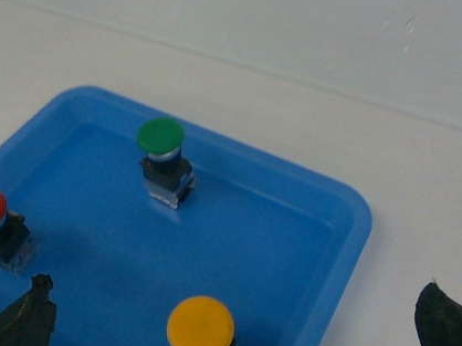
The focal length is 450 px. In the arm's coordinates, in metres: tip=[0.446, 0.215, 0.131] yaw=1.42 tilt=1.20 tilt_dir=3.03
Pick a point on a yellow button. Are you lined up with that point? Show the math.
Yellow button: pixel (201, 331)
Going straight down, the gripper lands: below the image
Gap right in the image: about -0.017 m
Gap up in the image: about 0.055 m
Image right, in the arm's axes = (cos(yaw), sin(yaw)) = (cos(1.42), sin(1.42)) = (0.150, 0.989)
Image up, in the arm's axes = (-sin(yaw), cos(yaw)) = (-0.989, 0.150)
Move = gap right * image right + gap up * image up = -0.017 * (0.150, 0.989) + 0.055 * (-0.989, 0.150) = (-0.057, -0.009) m
New position = tip + move = (0.446, 0.215) + (-0.057, -0.009) = (0.389, 0.206) m
Distance to move = sqrt((-0.057)^2 + (-0.009)^2) = 0.058 m
Lined up (within 0.02 m)? 0.058 >= 0.02, so no
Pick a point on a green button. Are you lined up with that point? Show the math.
Green button: pixel (163, 135)
Going straight down, the gripper lands: below the image
Gap right in the image: about -0.047 m
Gap up in the image: about 0.208 m
Image right, in the arm's axes = (cos(yaw), sin(yaw)) = (cos(1.42), sin(1.42)) = (0.150, 0.989)
Image up, in the arm's axes = (-sin(yaw), cos(yaw)) = (-0.989, 0.150)
Move = gap right * image right + gap up * image up = -0.047 * (0.150, 0.989) + 0.208 * (-0.989, 0.150) = (-0.213, -0.015) m
New position = tip + move = (0.446, 0.215) + (-0.213, -0.015) = (0.233, 0.200) m
Distance to move = sqrt((-0.213)^2 + (-0.015)^2) = 0.214 m
Lined up (within 0.02 m)? 0.214 >= 0.02, so no
